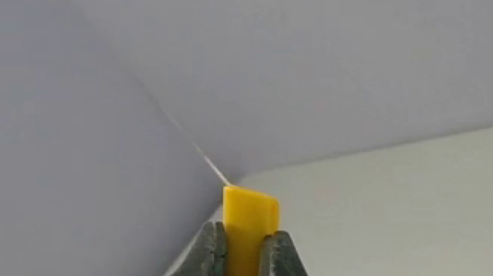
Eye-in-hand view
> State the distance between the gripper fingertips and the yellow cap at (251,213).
0.8 cm
